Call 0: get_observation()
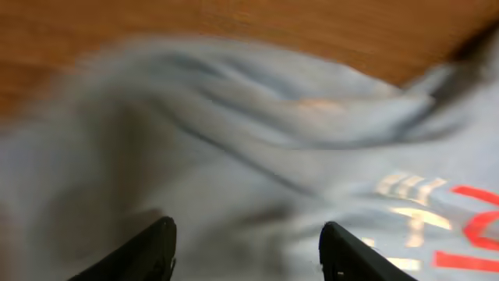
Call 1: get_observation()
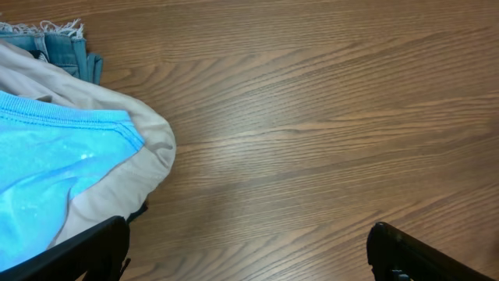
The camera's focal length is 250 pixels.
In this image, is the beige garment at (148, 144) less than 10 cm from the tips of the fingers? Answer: no
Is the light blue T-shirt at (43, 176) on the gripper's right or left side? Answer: left
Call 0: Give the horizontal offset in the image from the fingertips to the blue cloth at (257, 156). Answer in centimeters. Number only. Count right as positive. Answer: +0.4
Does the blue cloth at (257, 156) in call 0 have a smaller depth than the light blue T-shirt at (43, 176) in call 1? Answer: yes
